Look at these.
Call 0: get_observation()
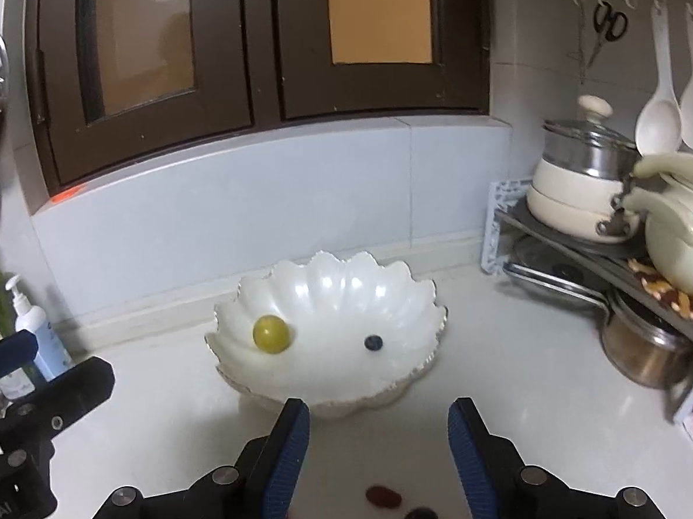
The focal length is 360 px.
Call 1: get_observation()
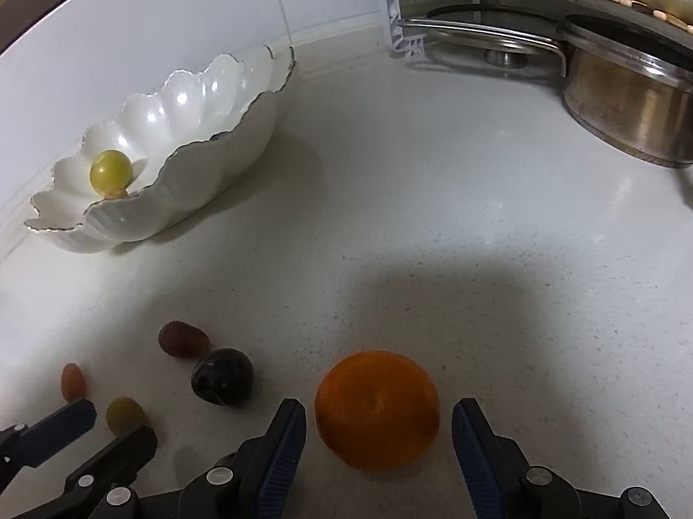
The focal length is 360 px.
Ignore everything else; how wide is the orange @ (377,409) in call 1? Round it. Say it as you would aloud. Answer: Four centimetres.
